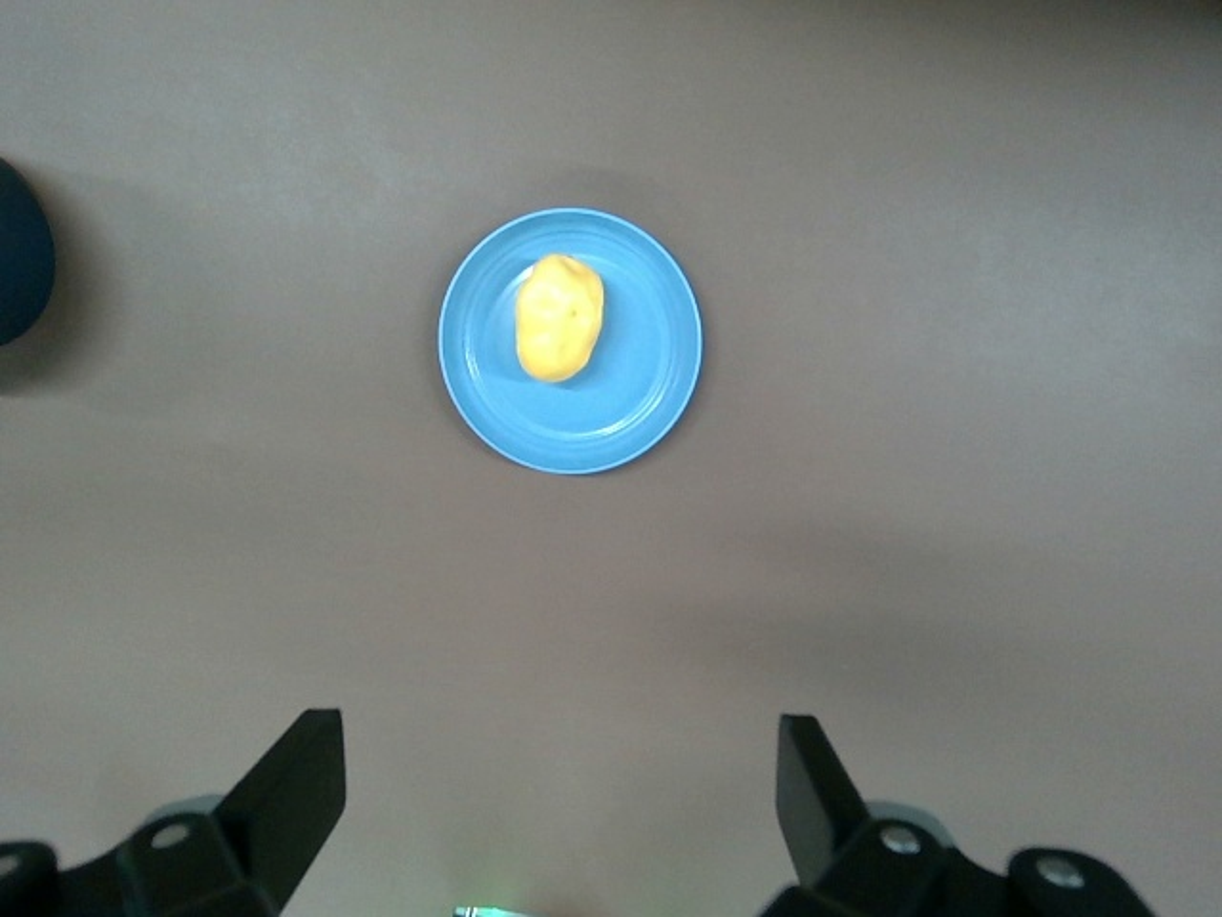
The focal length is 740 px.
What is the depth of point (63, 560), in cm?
61.8
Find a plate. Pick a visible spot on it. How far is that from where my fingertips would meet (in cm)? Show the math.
Where the fingertips would meet: pixel (567, 730), depth ≈ 16.4 cm
Plate: pixel (596, 421), depth ≈ 59.2 cm
Ahead = object depth − fingertip depth = 59.2 − 16.4 = 42.8 cm
Right of the fingertips ≈ -0.5 cm
Down from the fingertips ≈ -9.2 cm
Distance = √(ahead² + right² + down²) = √(42.8² + (-0.5)² + (-9.2)²) = 43.8 cm
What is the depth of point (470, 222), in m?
0.57
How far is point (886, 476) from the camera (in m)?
0.61
